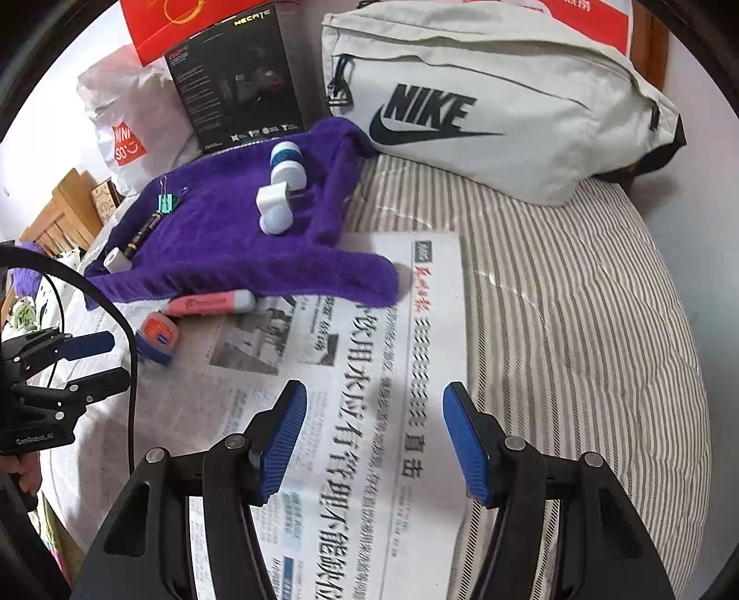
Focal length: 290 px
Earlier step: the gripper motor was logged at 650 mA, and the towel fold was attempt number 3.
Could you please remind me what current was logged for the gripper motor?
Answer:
The gripper motor was logged at 650 mA.
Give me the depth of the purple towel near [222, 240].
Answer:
About 242 mm from the camera.
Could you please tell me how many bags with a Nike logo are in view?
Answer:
Just one
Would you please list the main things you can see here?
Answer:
I can see a purple towel with small items on it, a newspaper, a pale Nike bag, a black box, a white plastic bag, a red and white tube-shaped item and some black grippers with blue tips.
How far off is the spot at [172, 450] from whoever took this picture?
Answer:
Roughly 141 mm from the viewpoint.
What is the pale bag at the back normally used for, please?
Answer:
Carrying personal belongings
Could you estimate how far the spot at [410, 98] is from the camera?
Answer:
The camera is 213 mm from the spot at [410, 98].
